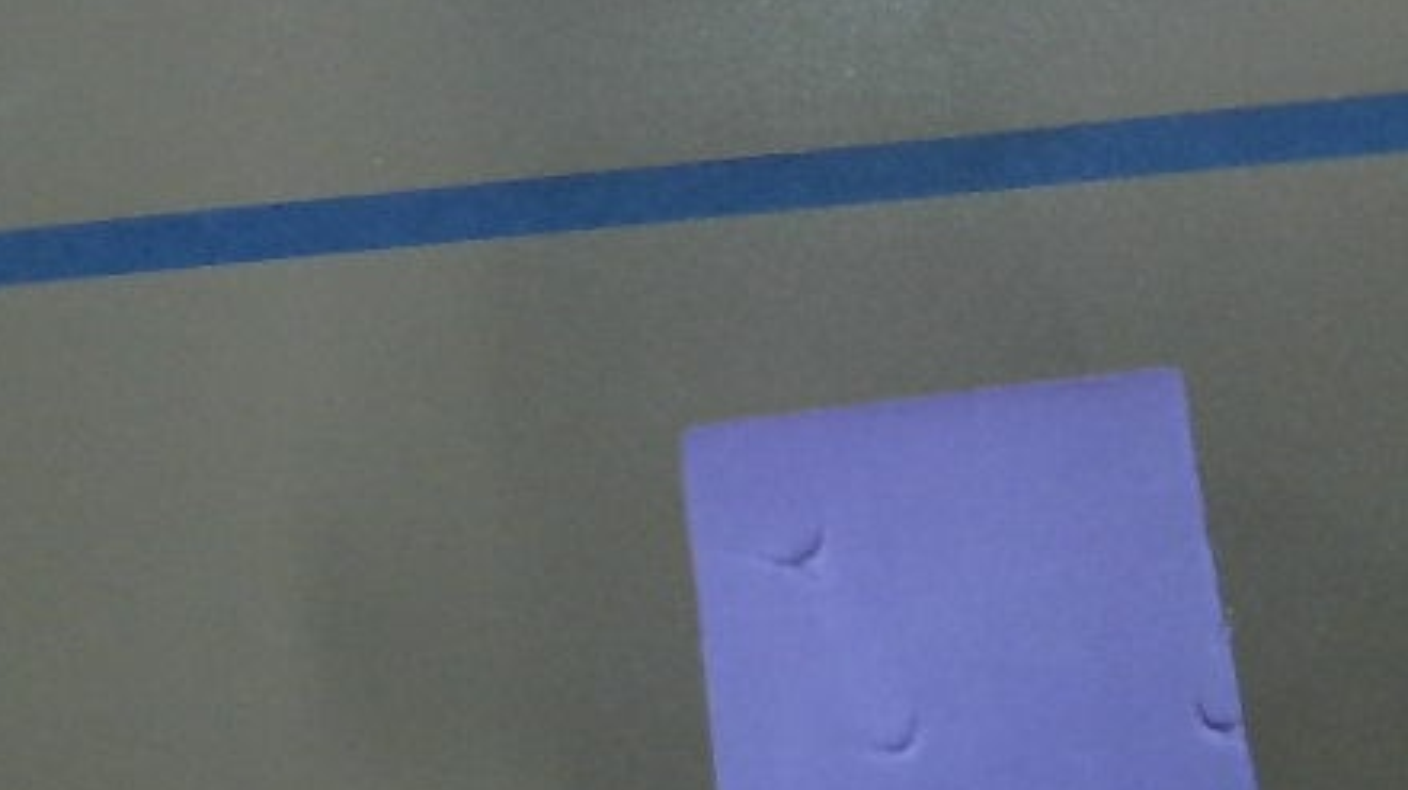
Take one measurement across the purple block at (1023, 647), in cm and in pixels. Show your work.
Physical size ≈ 6.0 cm
Opposite edges: (707, 684), (1225, 624)
Size in pixels = √((1225 - 707)² + (684 - 624)²) = 521 px
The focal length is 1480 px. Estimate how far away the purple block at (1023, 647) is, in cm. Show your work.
Distance = focal length · physical size / size in pixels = 1480 · 6.0 / 521 = 17.0 cm
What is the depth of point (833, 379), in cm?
24.3
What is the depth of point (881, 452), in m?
0.178
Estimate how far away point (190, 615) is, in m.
0.245
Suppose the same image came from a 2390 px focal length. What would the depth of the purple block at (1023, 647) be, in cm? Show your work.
Distance = focal length · physical size / size in pixels = 2390 · 6.0 / 521 = 27.5 cm
